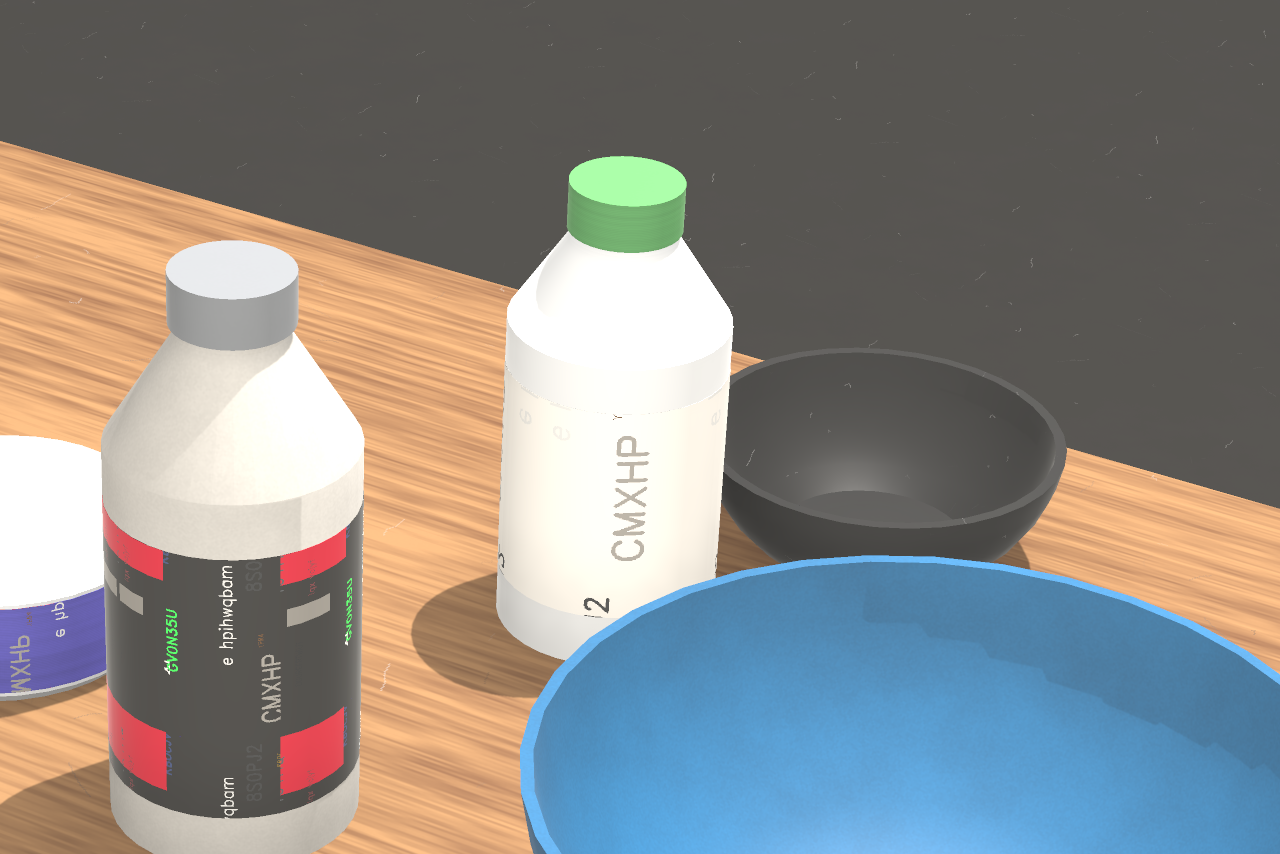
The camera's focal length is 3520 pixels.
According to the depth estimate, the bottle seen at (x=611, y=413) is 89.3 cm from the camera.
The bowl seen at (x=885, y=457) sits 101.4 cm from the camera.
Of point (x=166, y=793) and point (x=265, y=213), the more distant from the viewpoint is point (x=265, y=213).
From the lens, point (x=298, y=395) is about 80.3 cm away.
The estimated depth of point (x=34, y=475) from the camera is 93.2 cm.
